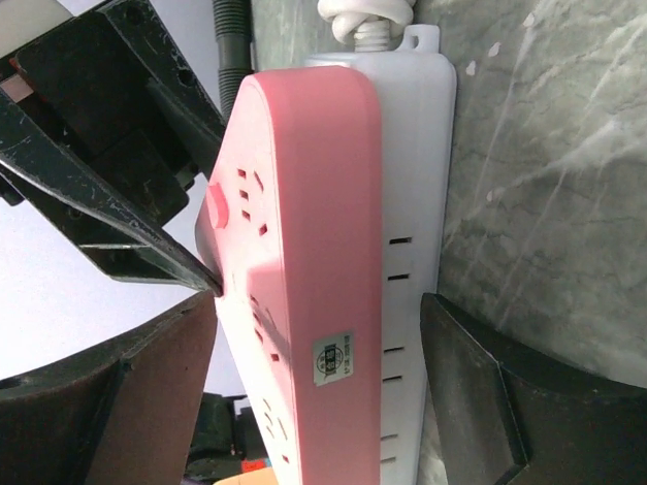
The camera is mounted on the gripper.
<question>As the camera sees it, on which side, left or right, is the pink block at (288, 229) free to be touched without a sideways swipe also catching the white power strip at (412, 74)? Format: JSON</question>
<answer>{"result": "left"}</answer>
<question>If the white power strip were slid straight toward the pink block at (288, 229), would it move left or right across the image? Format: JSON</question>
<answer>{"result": "left"}</answer>
